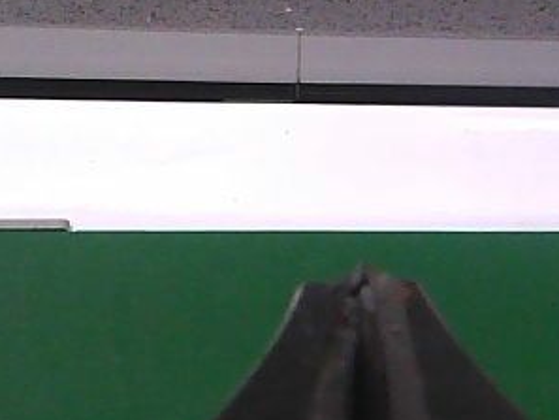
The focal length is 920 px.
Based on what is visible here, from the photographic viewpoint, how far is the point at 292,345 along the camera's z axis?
97 mm

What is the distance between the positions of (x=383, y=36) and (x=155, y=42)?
133 mm

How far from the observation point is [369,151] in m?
0.531

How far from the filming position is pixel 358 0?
0.500 metres

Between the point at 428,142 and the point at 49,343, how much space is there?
0.262 metres

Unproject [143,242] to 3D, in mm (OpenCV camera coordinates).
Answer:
(-56, 13, 393)

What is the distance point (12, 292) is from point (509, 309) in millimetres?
195

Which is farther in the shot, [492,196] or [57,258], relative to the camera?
[492,196]

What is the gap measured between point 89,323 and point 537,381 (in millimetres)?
170

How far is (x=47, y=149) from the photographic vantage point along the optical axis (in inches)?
20.97

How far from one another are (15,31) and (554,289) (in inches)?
13.04

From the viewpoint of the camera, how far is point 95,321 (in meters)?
0.366

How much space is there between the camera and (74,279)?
1.245 ft

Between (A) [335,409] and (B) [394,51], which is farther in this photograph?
(B) [394,51]

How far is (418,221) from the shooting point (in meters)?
0.492

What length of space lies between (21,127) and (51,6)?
7.6cm

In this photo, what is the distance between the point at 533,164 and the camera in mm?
522

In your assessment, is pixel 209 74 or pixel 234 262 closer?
pixel 234 262

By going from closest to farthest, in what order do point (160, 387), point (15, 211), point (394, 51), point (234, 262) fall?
point (160, 387) < point (234, 262) < point (15, 211) < point (394, 51)

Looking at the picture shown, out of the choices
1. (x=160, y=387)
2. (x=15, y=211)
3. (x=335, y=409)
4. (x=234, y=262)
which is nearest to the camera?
(x=335, y=409)

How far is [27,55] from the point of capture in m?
0.549

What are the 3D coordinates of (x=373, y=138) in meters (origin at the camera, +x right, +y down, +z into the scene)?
(0.055, -0.042, 0.539)

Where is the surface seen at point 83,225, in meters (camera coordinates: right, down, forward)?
(-0.101, 0.007, 0.493)
